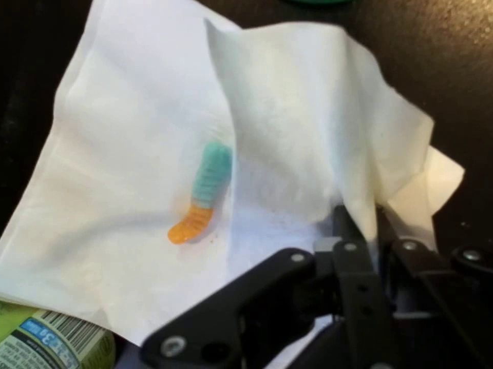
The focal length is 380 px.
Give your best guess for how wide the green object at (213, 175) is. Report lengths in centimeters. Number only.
1.5
